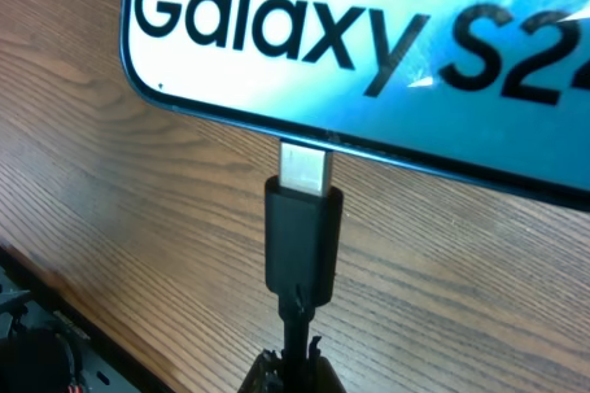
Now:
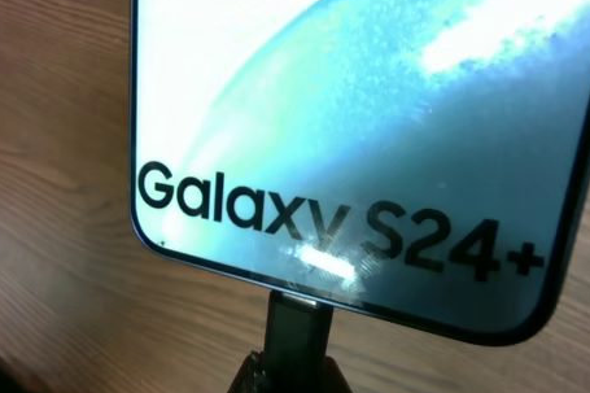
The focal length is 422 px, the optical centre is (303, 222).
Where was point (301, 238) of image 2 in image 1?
moved
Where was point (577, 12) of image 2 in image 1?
out of view
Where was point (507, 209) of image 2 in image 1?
moved
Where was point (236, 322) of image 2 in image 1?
[253, 223]
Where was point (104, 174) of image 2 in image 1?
[116, 67]
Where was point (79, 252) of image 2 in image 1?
[93, 150]
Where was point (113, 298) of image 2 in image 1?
[128, 198]
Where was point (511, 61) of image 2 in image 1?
out of view
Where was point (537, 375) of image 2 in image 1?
[564, 284]
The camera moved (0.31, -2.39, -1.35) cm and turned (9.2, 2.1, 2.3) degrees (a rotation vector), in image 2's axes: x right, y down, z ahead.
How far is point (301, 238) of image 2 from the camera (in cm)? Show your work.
Same point in image 1: it moved, so can't triangulate
Depth ~ 7.0 cm
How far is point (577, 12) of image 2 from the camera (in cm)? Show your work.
Same point in image 1: out of view, so can't triangulate
Depth ~ 5.1 cm
